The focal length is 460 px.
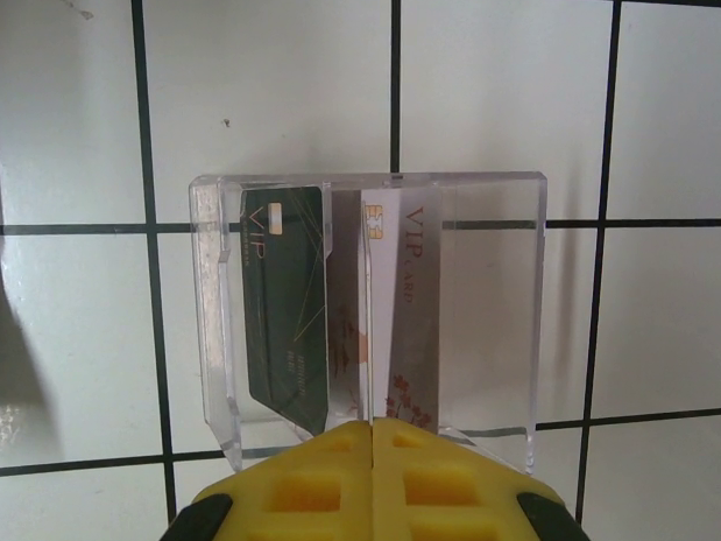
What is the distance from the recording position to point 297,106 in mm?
187

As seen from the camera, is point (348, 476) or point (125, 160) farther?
point (125, 160)

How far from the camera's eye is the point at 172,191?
0.184 metres

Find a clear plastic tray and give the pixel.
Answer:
(509,328)

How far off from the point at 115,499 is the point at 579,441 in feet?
0.723

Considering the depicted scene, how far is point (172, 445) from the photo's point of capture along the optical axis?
198 mm

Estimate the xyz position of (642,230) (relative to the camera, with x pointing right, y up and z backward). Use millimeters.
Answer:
(135, 19, -219)

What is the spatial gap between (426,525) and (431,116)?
0.171m

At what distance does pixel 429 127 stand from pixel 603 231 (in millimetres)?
98

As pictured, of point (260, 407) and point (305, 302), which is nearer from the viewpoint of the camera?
point (305, 302)

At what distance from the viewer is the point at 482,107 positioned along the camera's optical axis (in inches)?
7.82

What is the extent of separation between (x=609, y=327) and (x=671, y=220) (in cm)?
5.9

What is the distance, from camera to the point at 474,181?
0.202m

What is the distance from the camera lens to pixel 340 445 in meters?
0.079

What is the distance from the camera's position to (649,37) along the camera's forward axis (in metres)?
0.206

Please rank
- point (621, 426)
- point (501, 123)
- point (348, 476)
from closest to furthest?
point (348, 476), point (501, 123), point (621, 426)

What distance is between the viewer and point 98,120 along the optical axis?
0.176m

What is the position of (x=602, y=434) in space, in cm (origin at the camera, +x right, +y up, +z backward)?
(12.4, -8.4, -23.2)
